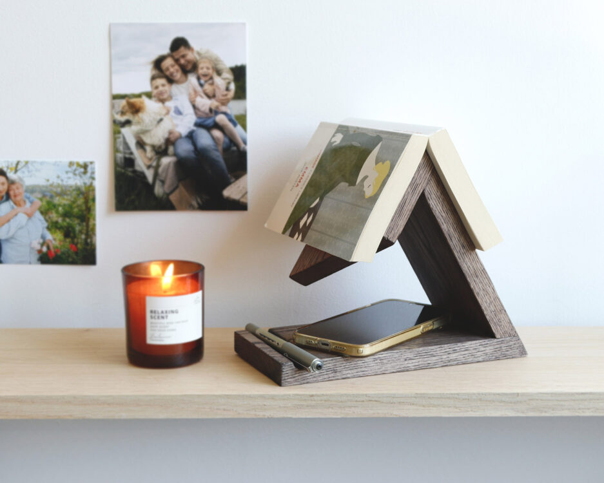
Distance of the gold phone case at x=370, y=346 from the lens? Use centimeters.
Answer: 75.3 cm.
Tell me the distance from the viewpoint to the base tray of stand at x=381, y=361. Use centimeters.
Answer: 75.5 cm.
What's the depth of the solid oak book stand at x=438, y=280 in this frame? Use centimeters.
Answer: 82.1 cm.
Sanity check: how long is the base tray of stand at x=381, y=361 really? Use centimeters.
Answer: 23.5 cm.
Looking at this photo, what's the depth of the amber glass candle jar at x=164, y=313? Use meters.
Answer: 0.755 m.
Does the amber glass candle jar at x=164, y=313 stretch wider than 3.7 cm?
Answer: Yes.
